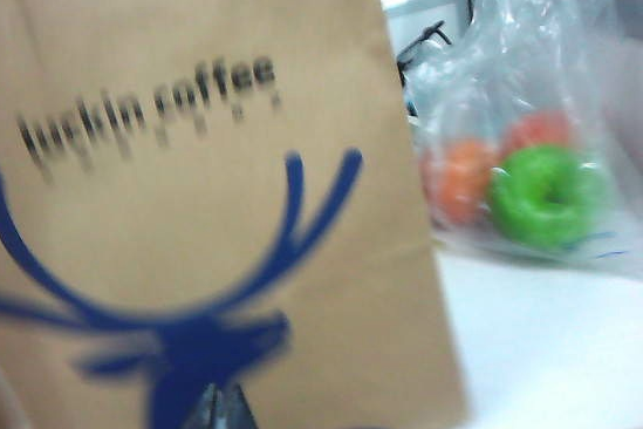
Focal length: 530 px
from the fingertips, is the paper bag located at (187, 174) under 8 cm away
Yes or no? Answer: no
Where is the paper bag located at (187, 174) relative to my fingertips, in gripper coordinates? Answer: left by 3.1 cm, down by 3.4 cm, forward by 13.4 cm
